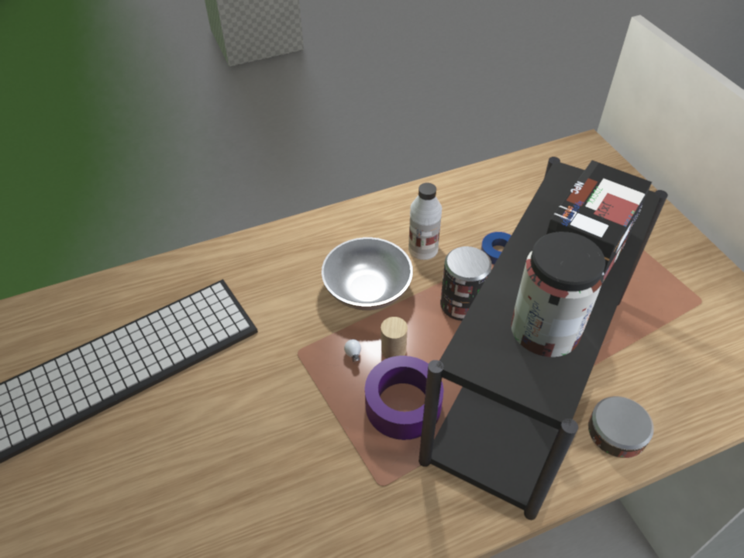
Estimate the distance between the camera and point (x=484, y=337). Tell me briefly. The camera is 0.780 metres from point (x=484, y=337).
Estimate the distance between the camera and the jar at (x=557, y=293). Tell me briefly. The camera is 0.676 metres from the jar at (x=557, y=293).
Estimate the distance between the camera and the cylinder at (x=394, y=337). Tell me briefly. The camera is 1.007 metres from the cylinder at (x=394, y=337).
Estimate the distance between the camera and point (x=423, y=310). Tell me briefly. The camera is 1.117 metres from point (x=423, y=310).
Estimate the distance between the camera and the bottle at (x=425, y=223). Tell me briefly. The camera is 1.125 metres from the bottle at (x=425, y=223).
Estimate the distance between the camera and the can at (x=463, y=280). Tell me briefly. The camera is 1.020 metres from the can at (x=463, y=280).
